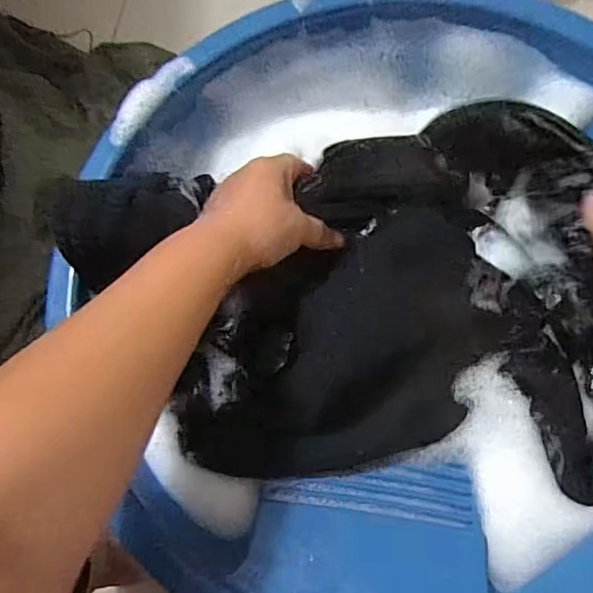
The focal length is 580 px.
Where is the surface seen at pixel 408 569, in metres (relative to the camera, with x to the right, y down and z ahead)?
(0.071, 0.174, 0.357)

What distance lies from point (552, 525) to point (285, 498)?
0.179 metres

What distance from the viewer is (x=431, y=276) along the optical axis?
433 mm

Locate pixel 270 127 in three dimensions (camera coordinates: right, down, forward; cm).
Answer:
(-2.3, -14.8, 52.1)

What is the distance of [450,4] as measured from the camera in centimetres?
46.9

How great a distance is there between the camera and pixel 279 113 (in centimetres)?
51.8

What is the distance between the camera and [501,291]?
0.435 metres

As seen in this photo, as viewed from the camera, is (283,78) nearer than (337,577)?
No

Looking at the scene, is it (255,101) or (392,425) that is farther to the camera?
(255,101)

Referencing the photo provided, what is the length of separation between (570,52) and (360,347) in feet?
0.911

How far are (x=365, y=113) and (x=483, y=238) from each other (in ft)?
0.545

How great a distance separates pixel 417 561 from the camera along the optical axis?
36.0cm

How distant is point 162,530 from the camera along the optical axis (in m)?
0.373

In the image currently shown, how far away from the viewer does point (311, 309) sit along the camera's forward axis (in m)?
0.415

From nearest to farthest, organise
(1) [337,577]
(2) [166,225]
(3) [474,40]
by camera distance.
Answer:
1. (1) [337,577]
2. (2) [166,225]
3. (3) [474,40]

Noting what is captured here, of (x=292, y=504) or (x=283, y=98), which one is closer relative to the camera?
(x=292, y=504)

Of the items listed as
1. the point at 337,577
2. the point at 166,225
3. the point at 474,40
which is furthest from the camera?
the point at 474,40

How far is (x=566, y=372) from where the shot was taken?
422mm

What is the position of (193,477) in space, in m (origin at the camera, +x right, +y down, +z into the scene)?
(-0.074, 0.132, 0.411)

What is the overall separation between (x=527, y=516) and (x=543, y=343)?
0.126 metres

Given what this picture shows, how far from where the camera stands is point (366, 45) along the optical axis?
49.9cm

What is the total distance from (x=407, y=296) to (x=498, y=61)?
213 millimetres

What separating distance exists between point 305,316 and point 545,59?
27.9 cm
